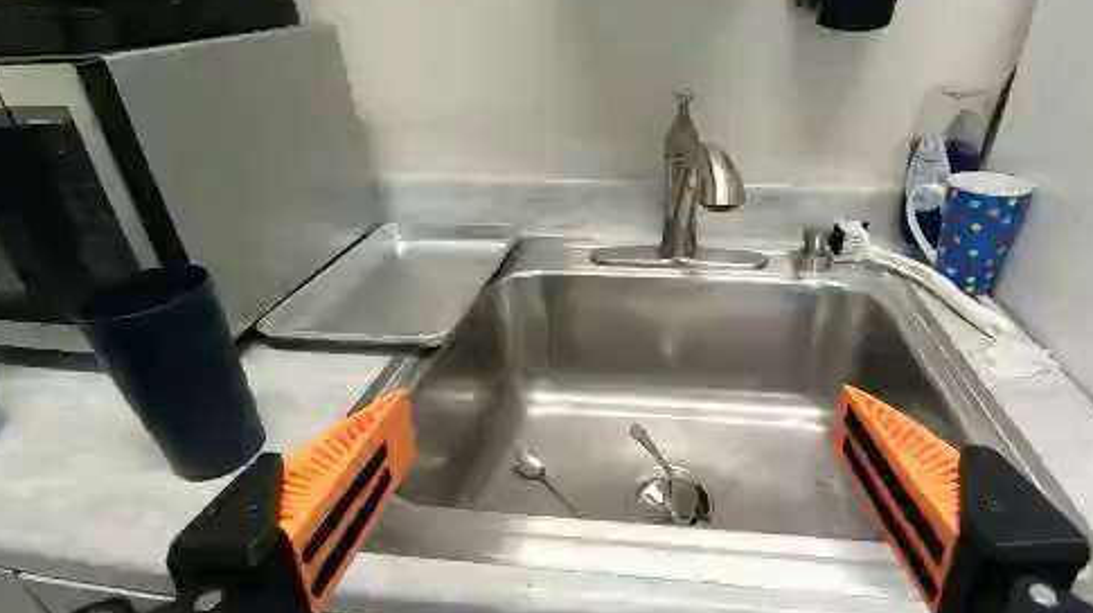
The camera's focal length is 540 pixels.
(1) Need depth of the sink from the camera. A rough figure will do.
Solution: ~790 mm
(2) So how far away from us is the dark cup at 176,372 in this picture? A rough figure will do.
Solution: ~404 mm
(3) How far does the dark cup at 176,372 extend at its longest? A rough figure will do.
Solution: ~182 mm
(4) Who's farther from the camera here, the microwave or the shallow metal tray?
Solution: the shallow metal tray
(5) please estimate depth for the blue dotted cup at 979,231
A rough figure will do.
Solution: ~650 mm
